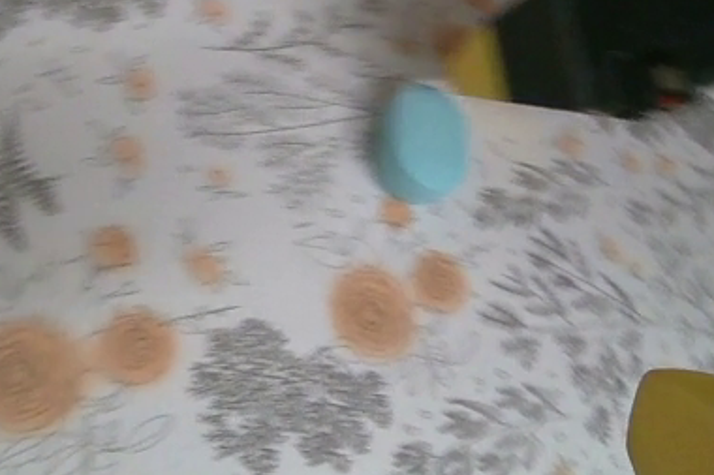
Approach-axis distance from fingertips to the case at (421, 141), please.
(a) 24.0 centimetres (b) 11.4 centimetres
a
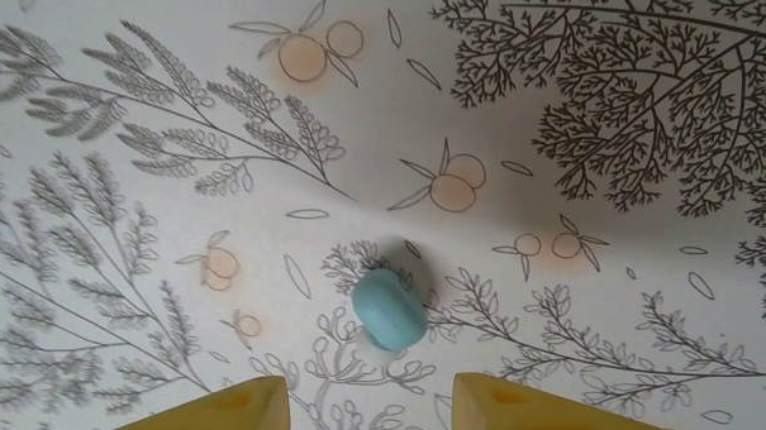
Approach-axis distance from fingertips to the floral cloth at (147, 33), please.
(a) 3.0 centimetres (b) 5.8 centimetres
b
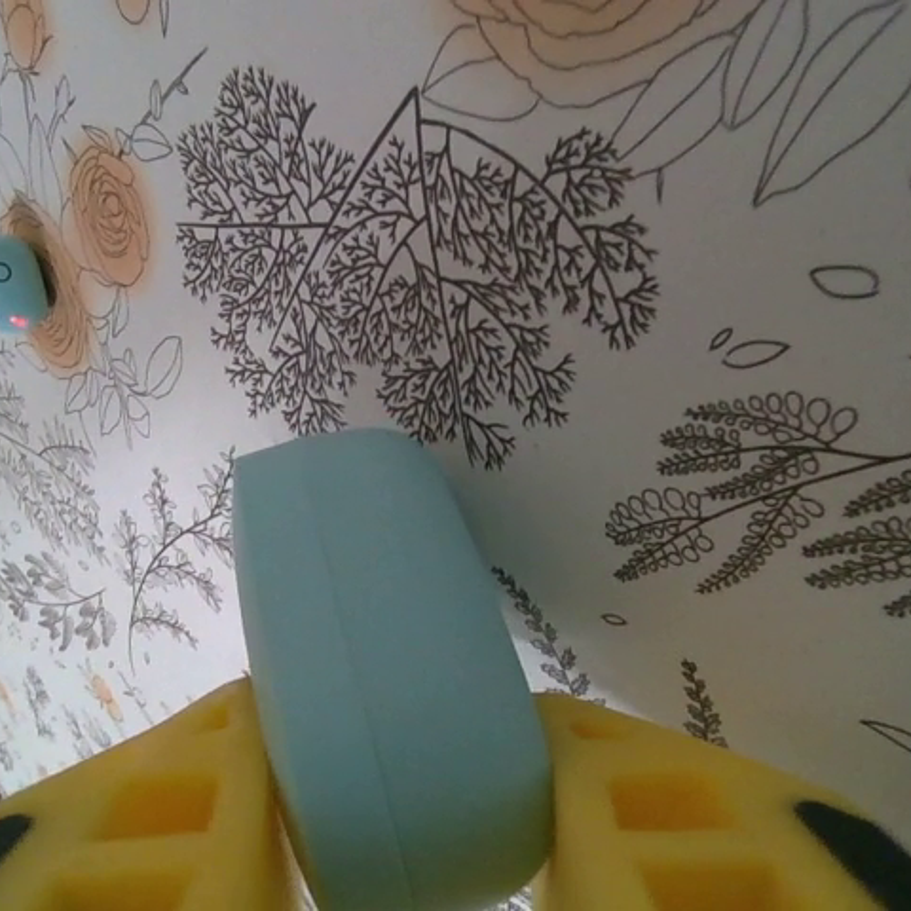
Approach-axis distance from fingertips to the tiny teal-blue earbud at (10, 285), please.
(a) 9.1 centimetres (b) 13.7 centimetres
a
